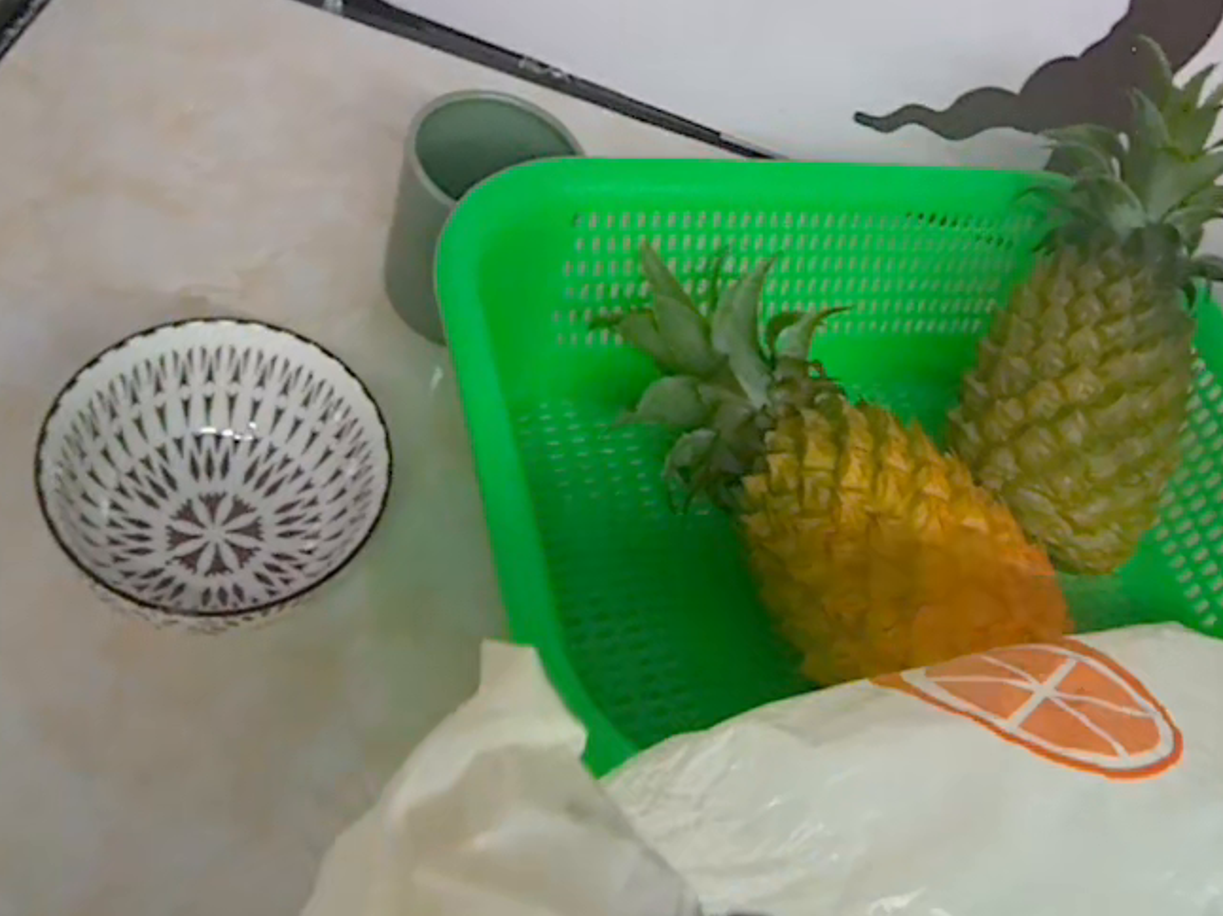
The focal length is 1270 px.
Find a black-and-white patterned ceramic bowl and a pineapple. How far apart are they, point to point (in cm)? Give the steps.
Black-and-white patterned ceramic bowl: at (220, 440), depth ~ 47.6 cm
Pineapple: at (902, 574), depth ~ 45.0 cm
Difference in the image plane ~ 25.4 cm
Depth difference = 47.6 - 45.0 = 2.6 cm
Distance = sqrt(difference in the image plane**2 + depth difference**2) = sqrt(25.4**2 + 2.6**2) = 25.5 cm
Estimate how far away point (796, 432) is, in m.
0.49
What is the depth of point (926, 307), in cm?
62.4
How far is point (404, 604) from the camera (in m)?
0.48
